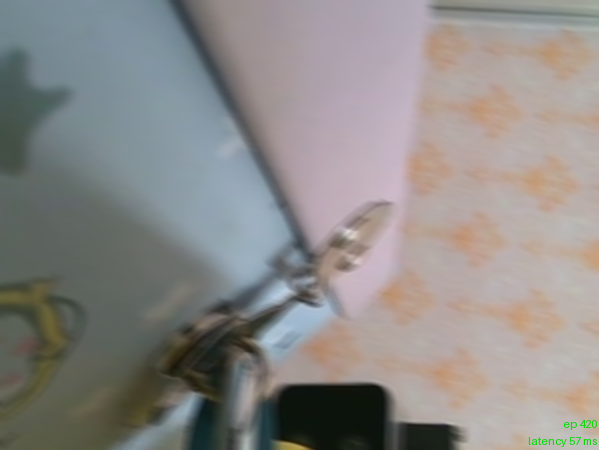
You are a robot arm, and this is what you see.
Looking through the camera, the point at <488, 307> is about 68.7 centimetres away.
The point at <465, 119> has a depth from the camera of 73.9 centimetres.
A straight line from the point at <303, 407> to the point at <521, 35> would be 64.2 centimetres long.
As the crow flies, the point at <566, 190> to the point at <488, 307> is 14.4 centimetres.
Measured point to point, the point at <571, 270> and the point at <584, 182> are 9.3 centimetres apart.
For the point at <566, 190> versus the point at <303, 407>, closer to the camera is the point at <303, 407>.
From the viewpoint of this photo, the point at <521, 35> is 75.4 centimetres away.
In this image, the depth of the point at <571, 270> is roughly 68.7 centimetres.
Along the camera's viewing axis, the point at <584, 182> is 70.7 centimetres out.
